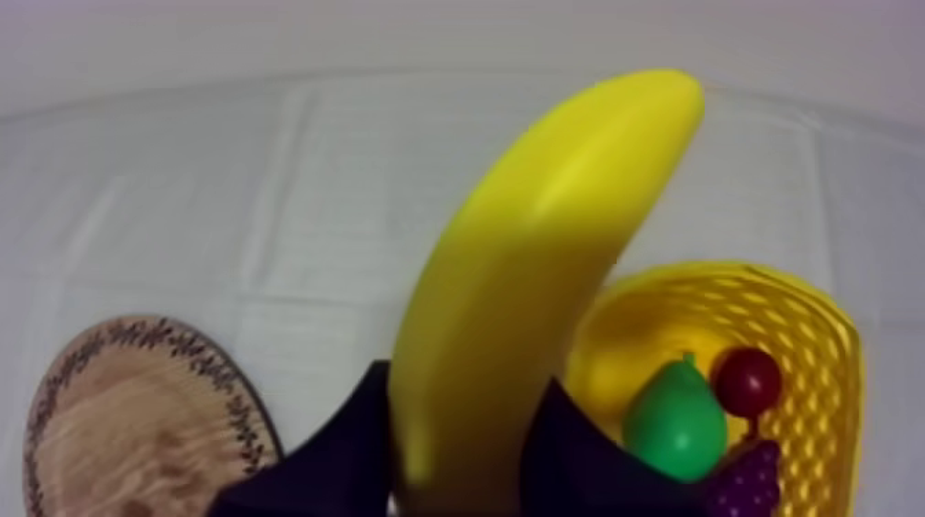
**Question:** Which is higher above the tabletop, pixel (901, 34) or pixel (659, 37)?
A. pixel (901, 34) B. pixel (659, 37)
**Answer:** A

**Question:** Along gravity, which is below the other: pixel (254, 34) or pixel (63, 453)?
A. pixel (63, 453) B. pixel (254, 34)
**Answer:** A

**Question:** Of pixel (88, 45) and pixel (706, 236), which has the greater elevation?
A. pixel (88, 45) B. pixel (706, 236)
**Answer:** A

